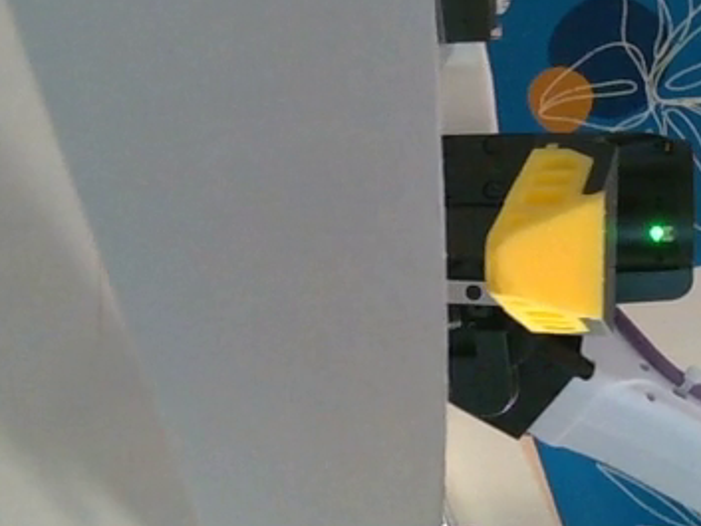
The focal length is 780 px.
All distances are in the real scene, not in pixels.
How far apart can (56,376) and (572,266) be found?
0.385m

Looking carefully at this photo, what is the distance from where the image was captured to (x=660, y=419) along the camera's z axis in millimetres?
378

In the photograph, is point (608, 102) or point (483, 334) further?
point (608, 102)

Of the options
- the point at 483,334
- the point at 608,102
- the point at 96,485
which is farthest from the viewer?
the point at 608,102

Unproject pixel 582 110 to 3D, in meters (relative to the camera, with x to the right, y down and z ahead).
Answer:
(0.220, -0.145, 0.724)

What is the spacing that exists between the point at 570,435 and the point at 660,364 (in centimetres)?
6.1

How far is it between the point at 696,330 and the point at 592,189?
58.7 cm

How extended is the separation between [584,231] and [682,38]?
1.824 ft

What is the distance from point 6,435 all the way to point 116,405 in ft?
0.265

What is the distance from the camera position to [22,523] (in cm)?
45.1

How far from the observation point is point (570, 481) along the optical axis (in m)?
0.823

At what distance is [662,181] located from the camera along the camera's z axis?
30.7 centimetres

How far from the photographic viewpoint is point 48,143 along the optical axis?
53.8 centimetres

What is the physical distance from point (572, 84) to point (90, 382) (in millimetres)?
493

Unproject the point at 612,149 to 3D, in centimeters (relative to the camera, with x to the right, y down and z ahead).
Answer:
(7.9, -3.4, 23.1)

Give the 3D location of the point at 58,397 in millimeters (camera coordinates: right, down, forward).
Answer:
(-177, 83, 494)

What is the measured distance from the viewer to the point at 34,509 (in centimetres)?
46.0

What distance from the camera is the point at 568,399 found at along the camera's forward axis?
1.243 feet

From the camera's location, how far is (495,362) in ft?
1.194

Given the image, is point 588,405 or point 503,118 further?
point 503,118

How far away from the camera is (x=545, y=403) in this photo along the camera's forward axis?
38.1cm

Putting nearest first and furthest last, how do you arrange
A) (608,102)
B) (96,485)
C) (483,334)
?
(483,334)
(96,485)
(608,102)

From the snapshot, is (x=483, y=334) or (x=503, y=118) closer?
(x=483, y=334)
